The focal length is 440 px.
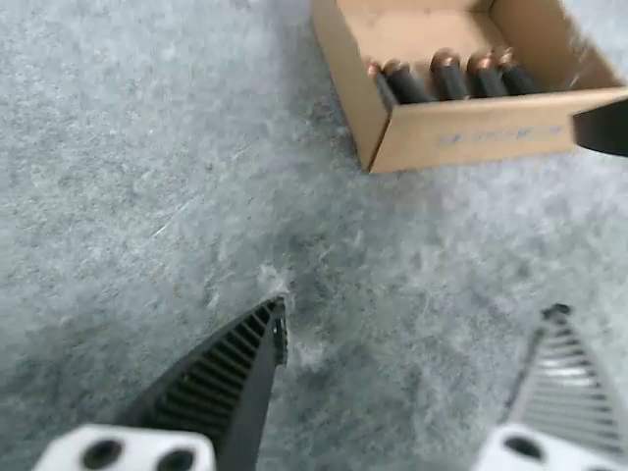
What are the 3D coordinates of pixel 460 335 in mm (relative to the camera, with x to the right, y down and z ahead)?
(73, 50, 222)

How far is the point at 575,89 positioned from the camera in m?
0.292

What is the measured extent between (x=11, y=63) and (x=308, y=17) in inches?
8.15

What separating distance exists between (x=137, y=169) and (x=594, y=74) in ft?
0.928

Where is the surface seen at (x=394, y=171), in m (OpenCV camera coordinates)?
(0.049, -0.039, 0.271)

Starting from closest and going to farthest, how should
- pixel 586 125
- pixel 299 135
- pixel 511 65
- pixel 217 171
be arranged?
pixel 586 125 < pixel 217 171 < pixel 299 135 < pixel 511 65

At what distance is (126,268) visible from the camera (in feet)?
0.725

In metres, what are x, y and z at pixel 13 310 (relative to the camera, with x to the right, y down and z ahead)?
(-0.139, 0.035, 0.205)

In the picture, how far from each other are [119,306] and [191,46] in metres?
0.193

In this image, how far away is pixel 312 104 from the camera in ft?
0.964

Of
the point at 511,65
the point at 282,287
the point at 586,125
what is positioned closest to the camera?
the point at 586,125

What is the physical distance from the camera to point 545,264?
24.9cm

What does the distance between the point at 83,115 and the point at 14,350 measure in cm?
14.3

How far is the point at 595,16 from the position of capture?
15.27 inches

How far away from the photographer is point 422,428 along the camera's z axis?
0.198 meters

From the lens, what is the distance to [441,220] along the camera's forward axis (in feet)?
0.842

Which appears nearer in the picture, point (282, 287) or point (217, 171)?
point (282, 287)

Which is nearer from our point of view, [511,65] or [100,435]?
[100,435]

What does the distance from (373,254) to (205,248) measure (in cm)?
8.9

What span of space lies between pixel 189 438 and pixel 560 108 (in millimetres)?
257

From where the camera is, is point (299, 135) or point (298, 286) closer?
point (298, 286)

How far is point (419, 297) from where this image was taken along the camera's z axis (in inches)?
9.06

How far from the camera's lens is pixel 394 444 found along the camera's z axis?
194 millimetres
